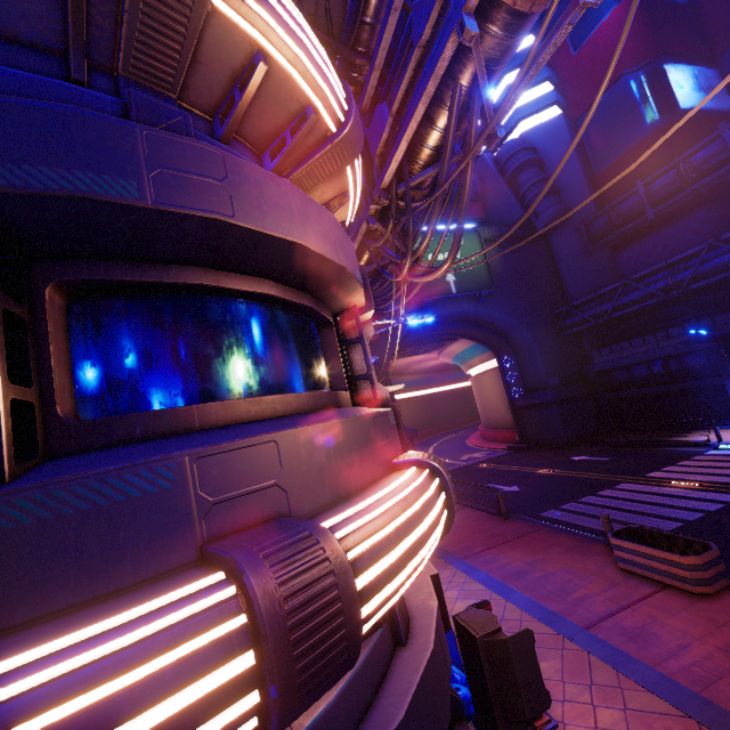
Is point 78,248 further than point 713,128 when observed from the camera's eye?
No

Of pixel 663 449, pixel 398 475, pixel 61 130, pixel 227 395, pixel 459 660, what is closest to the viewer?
pixel 61 130

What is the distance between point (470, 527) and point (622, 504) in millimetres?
5991

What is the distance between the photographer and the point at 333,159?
462 centimetres

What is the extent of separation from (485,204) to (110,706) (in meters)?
38.1

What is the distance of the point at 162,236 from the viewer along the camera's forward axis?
2758 mm

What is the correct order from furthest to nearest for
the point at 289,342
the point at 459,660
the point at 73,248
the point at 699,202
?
the point at 699,202
the point at 459,660
the point at 289,342
the point at 73,248

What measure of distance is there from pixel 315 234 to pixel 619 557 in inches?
443

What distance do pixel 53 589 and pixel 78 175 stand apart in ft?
7.80

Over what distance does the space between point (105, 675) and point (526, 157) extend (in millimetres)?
36111

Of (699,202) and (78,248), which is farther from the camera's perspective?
(699,202)

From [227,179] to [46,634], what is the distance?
3027 mm

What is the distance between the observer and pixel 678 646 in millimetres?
6746

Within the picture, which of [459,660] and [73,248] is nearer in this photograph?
[73,248]

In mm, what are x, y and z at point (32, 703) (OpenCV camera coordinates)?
(-1154, 1174, 1267)

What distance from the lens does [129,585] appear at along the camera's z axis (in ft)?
6.39

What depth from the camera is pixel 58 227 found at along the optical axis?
2.41 metres

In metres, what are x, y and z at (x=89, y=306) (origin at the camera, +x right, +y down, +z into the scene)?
(-2.16, -0.46, 2.86)

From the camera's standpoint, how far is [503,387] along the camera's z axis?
3575cm

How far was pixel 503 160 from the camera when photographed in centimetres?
3072

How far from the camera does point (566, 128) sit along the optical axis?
1255 inches

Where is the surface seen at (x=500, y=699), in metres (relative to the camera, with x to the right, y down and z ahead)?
(1.88, 4.66, 5.08)

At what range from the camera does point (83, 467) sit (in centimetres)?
208
